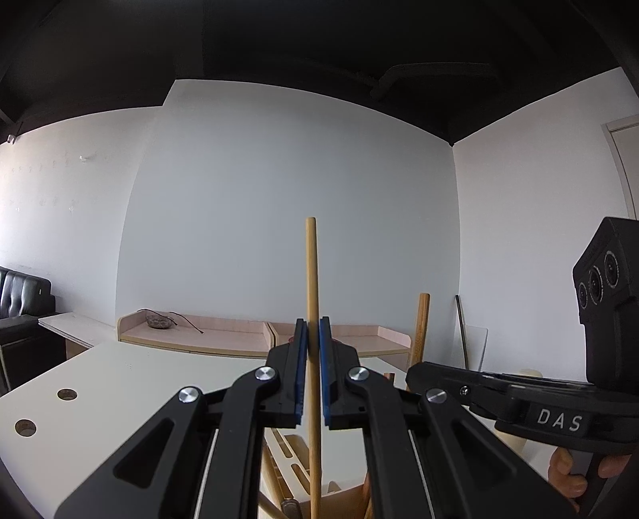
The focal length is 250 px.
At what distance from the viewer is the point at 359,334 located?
5.353 ft

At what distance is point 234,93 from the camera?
4.793ft

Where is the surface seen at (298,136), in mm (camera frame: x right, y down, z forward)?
(-132, -940, 1583)

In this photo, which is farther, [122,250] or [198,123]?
[198,123]

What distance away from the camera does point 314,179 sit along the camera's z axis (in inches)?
63.28

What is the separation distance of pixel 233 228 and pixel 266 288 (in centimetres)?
42.6

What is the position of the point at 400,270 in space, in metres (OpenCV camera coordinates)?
(0.627, 0.019, 1.764)

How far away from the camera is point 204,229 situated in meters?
1.412

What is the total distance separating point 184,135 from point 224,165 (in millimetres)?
421

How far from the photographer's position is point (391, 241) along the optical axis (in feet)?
5.734

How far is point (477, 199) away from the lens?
5.740 ft

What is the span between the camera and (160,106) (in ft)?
4.860

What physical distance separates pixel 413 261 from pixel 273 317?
3.676 ft

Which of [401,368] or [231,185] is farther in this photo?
[231,185]

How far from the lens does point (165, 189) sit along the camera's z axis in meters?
1.341

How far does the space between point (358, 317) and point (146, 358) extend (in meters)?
1.336
